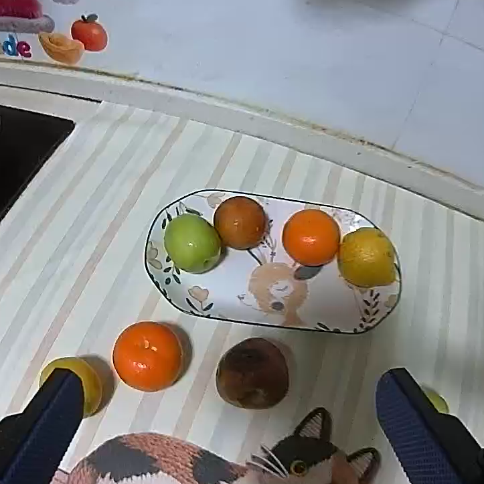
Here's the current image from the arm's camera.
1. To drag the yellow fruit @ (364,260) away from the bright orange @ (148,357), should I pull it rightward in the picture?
yes
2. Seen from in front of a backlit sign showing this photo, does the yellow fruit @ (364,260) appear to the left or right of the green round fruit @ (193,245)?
right
